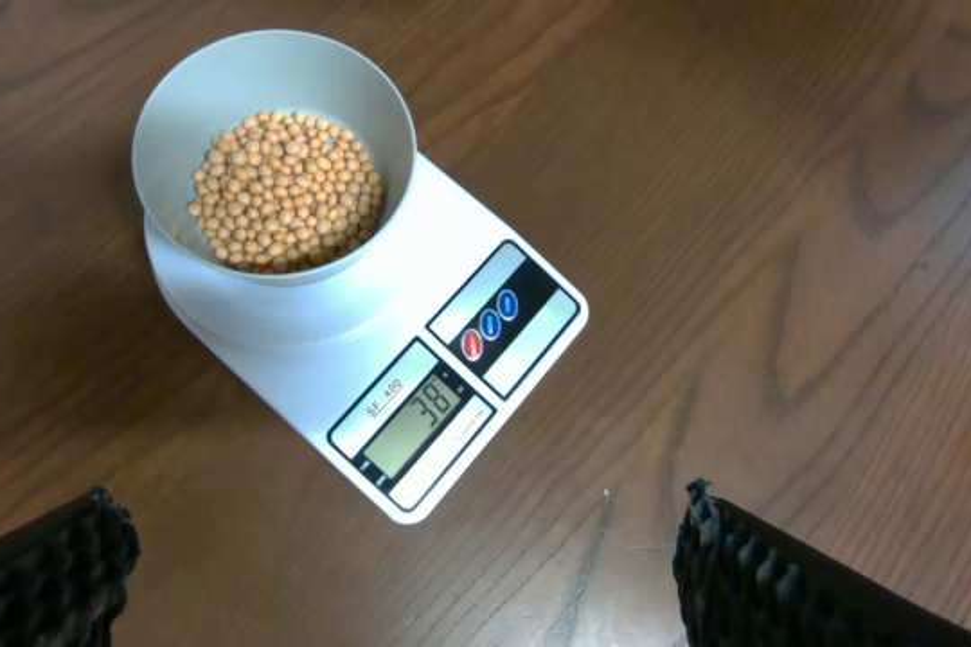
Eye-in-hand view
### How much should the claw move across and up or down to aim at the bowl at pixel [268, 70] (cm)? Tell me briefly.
Jog 6.6 cm to the left and 5.8 cm up.

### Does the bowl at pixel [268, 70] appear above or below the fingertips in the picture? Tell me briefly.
In the picture, the bowl at pixel [268, 70] is above the fingertips.

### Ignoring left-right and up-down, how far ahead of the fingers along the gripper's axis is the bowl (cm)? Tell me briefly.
23.4 cm.

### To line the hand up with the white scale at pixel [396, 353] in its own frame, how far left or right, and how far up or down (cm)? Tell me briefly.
Shift 0.5 cm to the left and 6.9 cm down.

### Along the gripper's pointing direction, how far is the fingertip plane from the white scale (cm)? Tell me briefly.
That'd be 18.4 cm.

